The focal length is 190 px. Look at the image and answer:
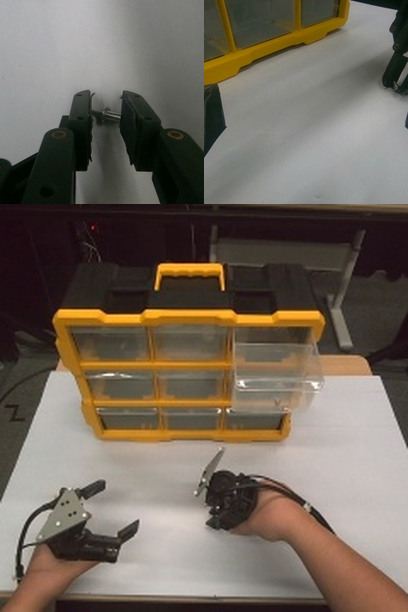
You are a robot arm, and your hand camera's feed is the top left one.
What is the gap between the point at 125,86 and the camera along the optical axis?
0.112m

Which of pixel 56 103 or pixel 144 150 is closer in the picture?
pixel 144 150

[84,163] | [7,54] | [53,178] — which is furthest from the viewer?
[7,54]

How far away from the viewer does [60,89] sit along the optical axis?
4.38 inches

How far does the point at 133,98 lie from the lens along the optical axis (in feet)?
0.289

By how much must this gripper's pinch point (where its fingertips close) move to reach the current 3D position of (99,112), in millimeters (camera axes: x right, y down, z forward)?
(-4, 0, -3)

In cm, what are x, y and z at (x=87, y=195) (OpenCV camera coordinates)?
(-0.9, 5.6, 11.1)

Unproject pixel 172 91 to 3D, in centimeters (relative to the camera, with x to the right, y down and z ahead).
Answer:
(4.2, -0.6, 11.3)

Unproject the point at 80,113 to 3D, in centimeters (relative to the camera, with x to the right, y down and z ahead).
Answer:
(-0.9, 0.5, 7.5)

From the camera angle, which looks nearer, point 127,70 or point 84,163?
point 84,163

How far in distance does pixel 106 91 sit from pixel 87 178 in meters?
0.054

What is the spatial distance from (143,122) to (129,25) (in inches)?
2.68

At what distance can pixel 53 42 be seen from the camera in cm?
11.2

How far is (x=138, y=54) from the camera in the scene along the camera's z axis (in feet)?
0.369

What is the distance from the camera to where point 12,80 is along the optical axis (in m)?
0.111

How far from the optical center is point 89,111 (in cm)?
8.0

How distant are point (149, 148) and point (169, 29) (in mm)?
76

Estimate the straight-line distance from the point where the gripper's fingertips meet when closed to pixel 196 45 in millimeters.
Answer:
67

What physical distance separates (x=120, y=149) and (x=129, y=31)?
0.235 ft

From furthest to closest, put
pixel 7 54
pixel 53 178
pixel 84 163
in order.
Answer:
pixel 7 54 > pixel 84 163 > pixel 53 178

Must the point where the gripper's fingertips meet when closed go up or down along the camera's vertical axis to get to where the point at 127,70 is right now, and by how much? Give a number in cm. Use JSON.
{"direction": "up", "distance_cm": 2.6}

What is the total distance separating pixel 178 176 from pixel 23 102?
93 mm

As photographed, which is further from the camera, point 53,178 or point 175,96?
point 175,96

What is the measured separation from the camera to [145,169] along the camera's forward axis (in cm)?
7.7

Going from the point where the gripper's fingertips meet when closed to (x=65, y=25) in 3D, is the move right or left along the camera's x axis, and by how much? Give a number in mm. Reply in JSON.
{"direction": "left", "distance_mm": 25}

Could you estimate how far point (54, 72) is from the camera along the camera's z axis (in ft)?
0.365

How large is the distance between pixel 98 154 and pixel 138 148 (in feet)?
0.139
